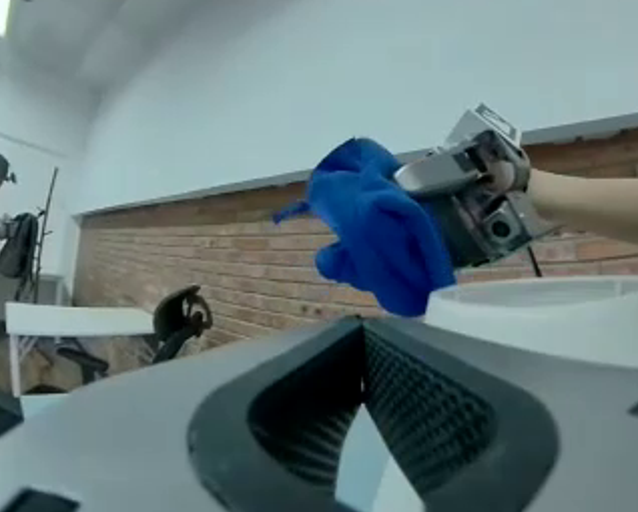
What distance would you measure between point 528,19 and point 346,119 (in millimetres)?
628

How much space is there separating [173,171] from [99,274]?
182.4 centimetres

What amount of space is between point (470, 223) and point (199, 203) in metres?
1.598

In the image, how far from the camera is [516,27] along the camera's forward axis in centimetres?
54.5

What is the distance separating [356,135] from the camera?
86.0cm

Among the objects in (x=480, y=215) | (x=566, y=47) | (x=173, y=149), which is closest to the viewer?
(x=480, y=215)

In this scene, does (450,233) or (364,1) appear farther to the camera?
(364,1)

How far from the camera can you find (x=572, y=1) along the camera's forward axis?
437mm

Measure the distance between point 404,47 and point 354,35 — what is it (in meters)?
0.233

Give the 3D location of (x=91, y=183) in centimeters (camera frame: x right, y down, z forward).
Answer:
(-235.7, -59.5, 274.6)

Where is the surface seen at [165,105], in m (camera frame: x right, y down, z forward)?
(-1.055, -0.933, 1.759)

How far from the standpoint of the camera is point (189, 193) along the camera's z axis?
1482 mm

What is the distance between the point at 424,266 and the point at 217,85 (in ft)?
5.195

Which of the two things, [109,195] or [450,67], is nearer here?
[450,67]

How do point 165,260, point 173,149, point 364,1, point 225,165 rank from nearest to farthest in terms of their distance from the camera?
point 364,1, point 225,165, point 173,149, point 165,260

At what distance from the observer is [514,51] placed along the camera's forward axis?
0.558 meters

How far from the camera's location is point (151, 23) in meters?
2.086

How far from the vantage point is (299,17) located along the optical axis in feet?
3.429

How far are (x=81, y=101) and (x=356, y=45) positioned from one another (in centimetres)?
423.4

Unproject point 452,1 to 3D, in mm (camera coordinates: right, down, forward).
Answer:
(402, -761, 646)

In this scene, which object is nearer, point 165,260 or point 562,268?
point 562,268

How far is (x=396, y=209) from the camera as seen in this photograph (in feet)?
0.613

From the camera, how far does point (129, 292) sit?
7.071ft
